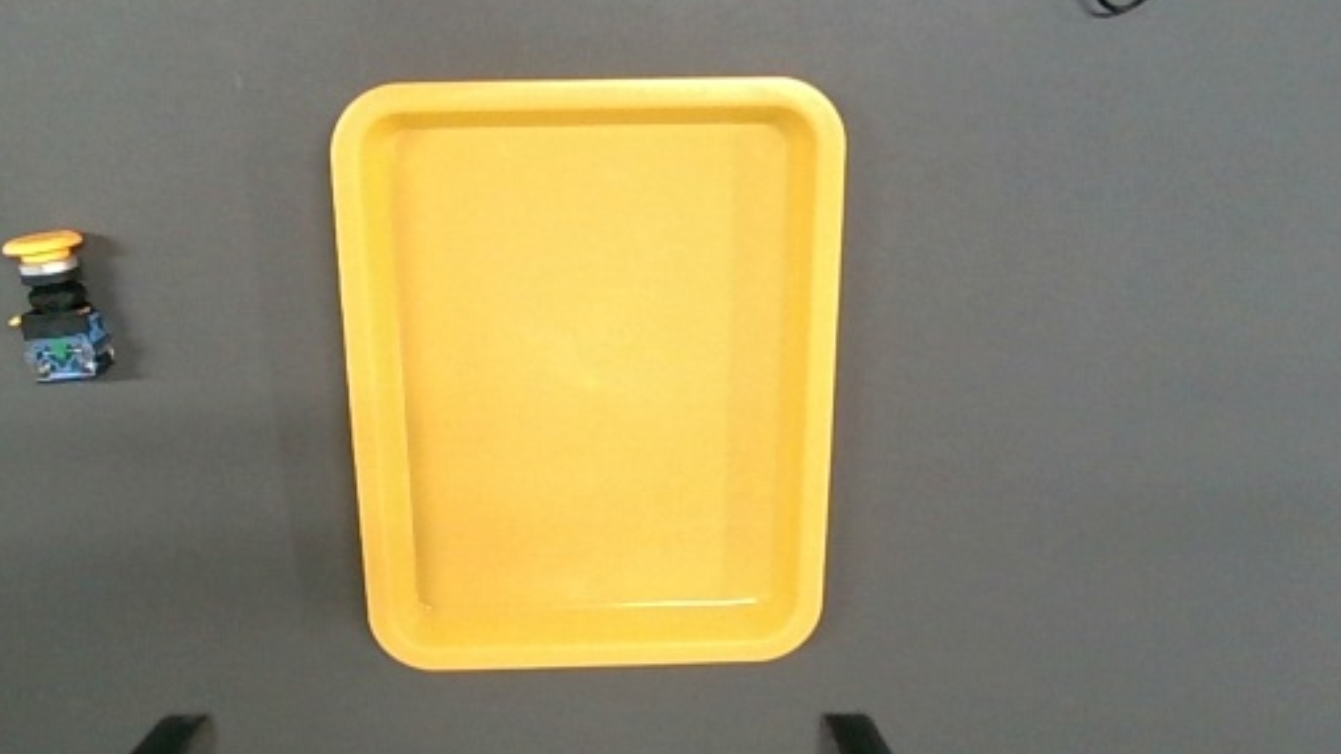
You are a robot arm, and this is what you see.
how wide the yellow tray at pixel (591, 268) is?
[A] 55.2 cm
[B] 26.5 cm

[B] 26.5 cm

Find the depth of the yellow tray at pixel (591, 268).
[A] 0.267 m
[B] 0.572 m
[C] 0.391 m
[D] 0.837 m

[B] 0.572 m

